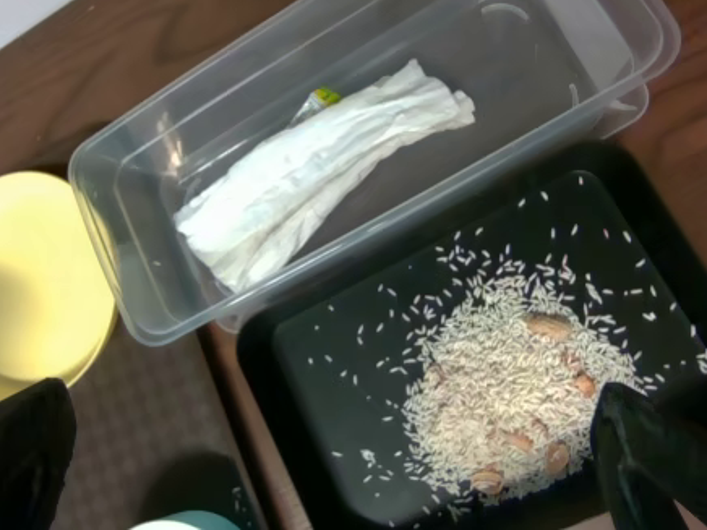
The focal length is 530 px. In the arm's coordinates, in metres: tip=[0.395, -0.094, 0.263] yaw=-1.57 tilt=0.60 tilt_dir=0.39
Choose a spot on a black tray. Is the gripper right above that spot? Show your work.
Black tray: at (325, 410)
Spot straight below the gripper: (430, 337)
Gap right in the picture ≈ -0.073 m
Gap up in the picture ≈ -0.052 m
Picture right, in the arm's axes = (cos(yaw), sin(yaw)) = (cos(-1.57), sin(-1.57)) = (0.001, -1.000)
Picture up, in the arm's axes = (-sin(yaw), cos(yaw)) = (1.000, 0.001)
Move = gap right × picture right + gap up × picture up = -0.073 × (0.001, -1.000) + (-0.052) × (1.000, 0.001) = (-0.052, 0.073) m
Goal = tip + move = (0.395, -0.094) + (-0.052, 0.073) = (0.343, -0.021) m
Length of the move = √((-0.052)² + 0.073²) = 0.090 m
Lined up (within 0.02 m)? 0.090 ≥ 0.02, so no
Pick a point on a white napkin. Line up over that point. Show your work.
White napkin: at (260, 211)
Spot straight below the gripper: (430, 337)
Gap right in the picture ≈ -0.106 m
Gap up in the picture ≈ 0.082 m
Picture right, in the arm's axes = (cos(yaw), sin(yaw)) = (cos(-1.57), sin(-1.57)) = (0.001, -1.000)
Picture up, in the arm's axes = (-sin(yaw), cos(yaw)) = (1.000, 0.001)
Move = gap right × picture right + gap up × picture up = -0.106 × (0.001, -1.000) + 0.082 × (1.000, 0.001) = (0.082, 0.106) m
Goal = tip + move = (0.395, -0.094) + (0.082, 0.106) = (0.477, 0.012) m
Length of the move = √(0.082² + 0.106²) = 0.134 m
Already lined up (within 0.02 m)? 0.134 ≥ 0.02, so no
